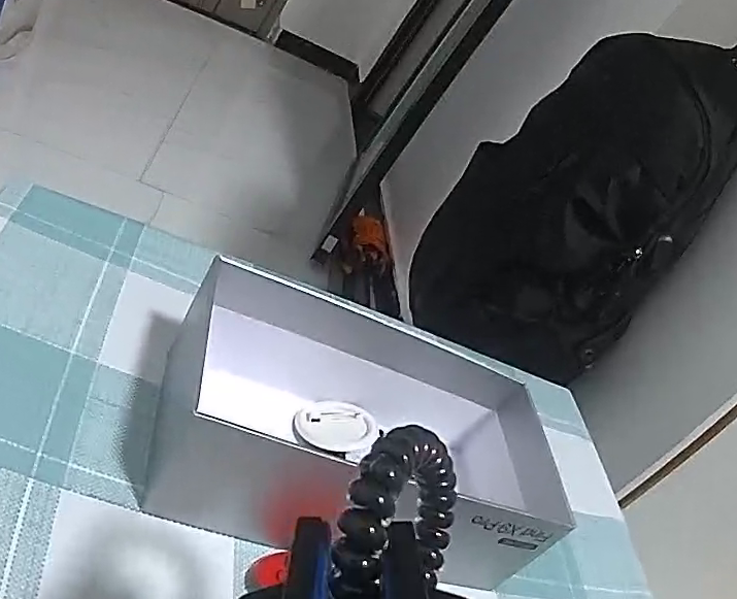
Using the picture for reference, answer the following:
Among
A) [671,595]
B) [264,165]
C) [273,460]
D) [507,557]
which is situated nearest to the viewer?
[273,460]

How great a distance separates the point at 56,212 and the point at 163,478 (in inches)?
7.56

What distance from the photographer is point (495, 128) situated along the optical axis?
1.178 meters

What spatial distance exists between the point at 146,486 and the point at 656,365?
0.531 metres

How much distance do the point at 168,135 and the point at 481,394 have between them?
1.248 meters

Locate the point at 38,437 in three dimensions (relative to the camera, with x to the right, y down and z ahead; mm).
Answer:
(-131, 51, 223)

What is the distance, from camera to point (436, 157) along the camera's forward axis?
1379 millimetres

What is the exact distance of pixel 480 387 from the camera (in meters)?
0.337

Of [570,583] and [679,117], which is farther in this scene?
[679,117]

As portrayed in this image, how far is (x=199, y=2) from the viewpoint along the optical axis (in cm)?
224.5

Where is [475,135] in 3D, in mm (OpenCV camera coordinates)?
(214, -332, 1237)

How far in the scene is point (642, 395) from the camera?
23.80 inches

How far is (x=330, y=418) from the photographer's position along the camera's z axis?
1.039ft

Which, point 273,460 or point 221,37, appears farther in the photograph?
point 221,37

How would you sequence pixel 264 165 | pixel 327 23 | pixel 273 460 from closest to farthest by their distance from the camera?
pixel 273 460
pixel 264 165
pixel 327 23

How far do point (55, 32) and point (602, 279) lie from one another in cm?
160.9

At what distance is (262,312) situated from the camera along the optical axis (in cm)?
29.4

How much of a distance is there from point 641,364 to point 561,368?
90mm

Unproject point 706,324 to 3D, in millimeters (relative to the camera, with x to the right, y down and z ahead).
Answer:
(330, 15, 560)

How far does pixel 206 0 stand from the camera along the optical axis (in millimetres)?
2242

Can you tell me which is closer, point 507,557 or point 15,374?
point 15,374

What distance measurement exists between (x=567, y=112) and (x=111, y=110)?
1.084 m

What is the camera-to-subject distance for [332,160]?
1.772 m
